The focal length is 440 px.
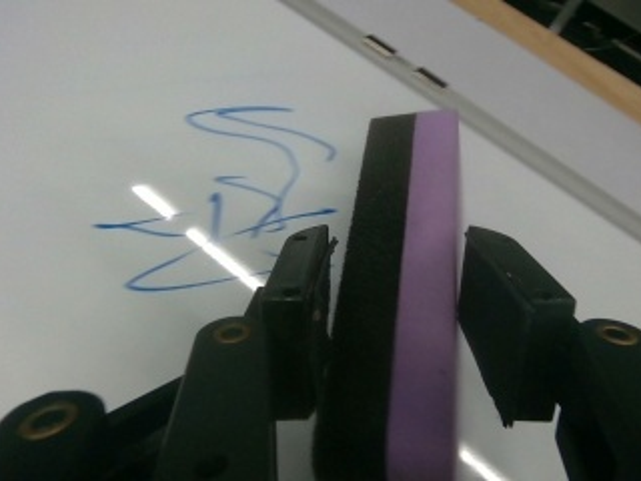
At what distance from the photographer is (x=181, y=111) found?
0.18 meters

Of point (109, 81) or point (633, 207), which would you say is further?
point (633, 207)

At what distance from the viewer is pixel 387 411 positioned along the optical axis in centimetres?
7.7

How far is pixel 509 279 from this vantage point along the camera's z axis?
0.08 m

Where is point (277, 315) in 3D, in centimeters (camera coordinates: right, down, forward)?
(-0.7, 1.3, 7.5)

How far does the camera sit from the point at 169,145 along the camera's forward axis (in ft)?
0.57

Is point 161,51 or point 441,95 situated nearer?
point 161,51

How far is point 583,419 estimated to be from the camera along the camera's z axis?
0.200 ft

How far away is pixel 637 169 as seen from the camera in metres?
0.24

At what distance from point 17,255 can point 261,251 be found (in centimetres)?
7.5

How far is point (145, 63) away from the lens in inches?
7.74

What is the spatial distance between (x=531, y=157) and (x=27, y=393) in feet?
0.73

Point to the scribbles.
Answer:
[233,211]

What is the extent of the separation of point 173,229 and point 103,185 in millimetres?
31

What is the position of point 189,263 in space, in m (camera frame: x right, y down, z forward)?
(-0.044, 0.008, 0.150)

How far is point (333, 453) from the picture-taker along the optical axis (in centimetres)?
7.4

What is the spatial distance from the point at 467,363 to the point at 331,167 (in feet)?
0.31

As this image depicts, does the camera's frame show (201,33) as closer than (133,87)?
No

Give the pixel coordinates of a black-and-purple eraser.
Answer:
[401,301]
